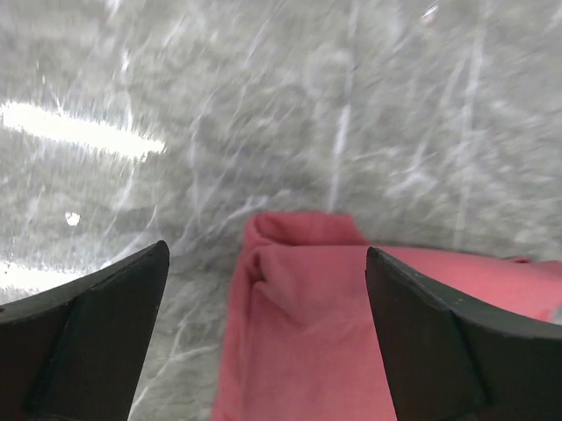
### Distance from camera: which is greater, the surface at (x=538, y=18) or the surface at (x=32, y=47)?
It would be the surface at (x=538, y=18).

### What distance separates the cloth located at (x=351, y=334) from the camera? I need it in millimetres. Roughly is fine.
Close to 222mm.

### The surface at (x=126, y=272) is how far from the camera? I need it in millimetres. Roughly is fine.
Looks like 110mm.

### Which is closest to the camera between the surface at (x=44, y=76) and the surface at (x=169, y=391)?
The surface at (x=44, y=76), I think.

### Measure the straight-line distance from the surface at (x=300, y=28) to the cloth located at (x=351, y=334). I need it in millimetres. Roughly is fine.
~193mm

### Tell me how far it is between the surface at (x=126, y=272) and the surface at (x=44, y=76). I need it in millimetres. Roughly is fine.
Straight line: 126mm.

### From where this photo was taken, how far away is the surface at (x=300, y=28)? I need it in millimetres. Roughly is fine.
Its depth is about 203mm.

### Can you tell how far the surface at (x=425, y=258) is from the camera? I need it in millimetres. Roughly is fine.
Roughly 222mm.

